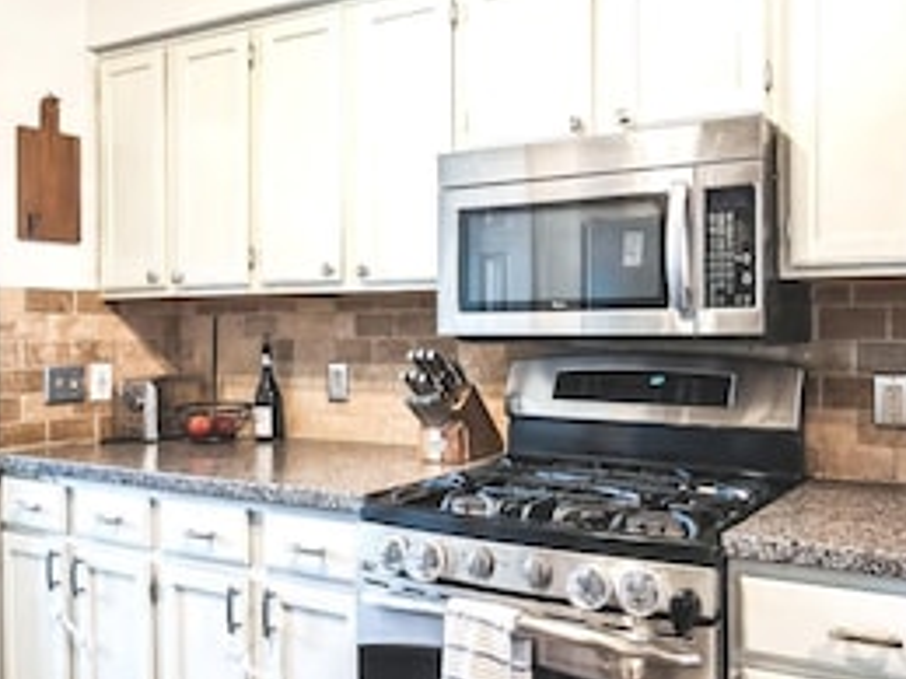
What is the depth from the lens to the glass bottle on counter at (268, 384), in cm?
309.8
